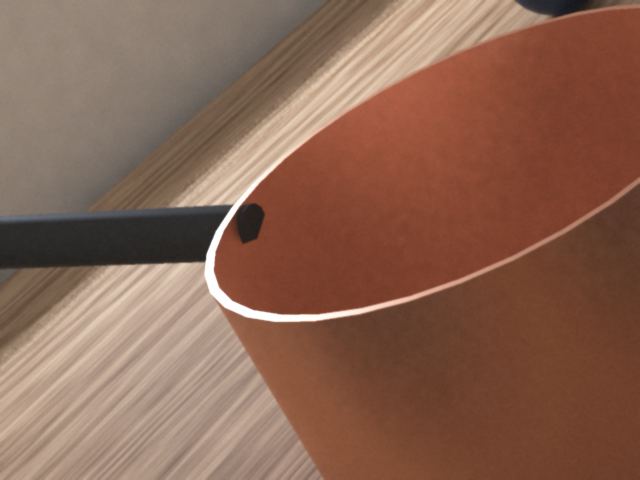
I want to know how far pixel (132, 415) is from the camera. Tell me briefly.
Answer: Looks like 85.4 cm.
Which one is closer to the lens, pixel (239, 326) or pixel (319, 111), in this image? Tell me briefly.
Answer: Pixel (239, 326) is the nearer one.
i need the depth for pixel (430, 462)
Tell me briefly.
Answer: About 58.6 cm from the camera.
